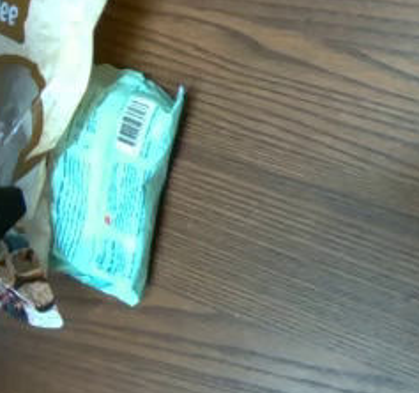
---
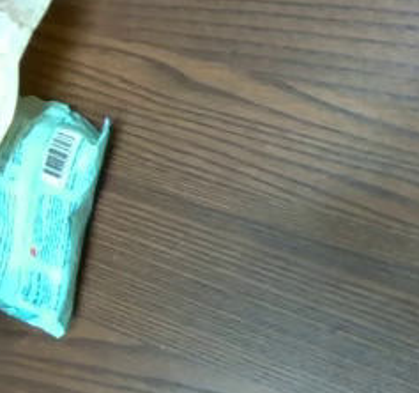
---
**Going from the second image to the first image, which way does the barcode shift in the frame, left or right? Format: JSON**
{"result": "right"}

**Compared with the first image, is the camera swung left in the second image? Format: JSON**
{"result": "no"}

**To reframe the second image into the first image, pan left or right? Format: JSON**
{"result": "left"}

